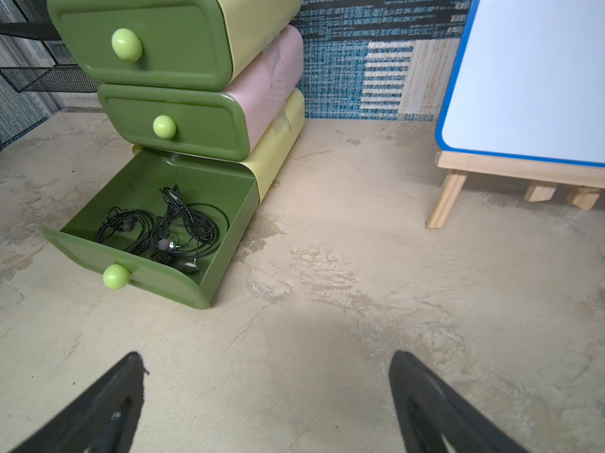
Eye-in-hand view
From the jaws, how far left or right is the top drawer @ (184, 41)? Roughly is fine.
left 0.07 metres
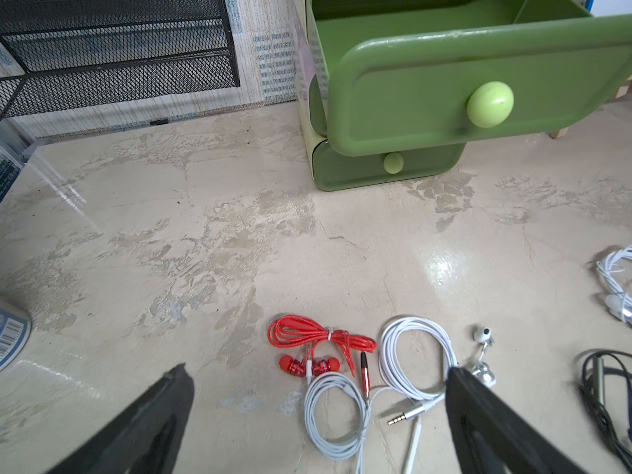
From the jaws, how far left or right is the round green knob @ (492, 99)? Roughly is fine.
right 0.10 metres
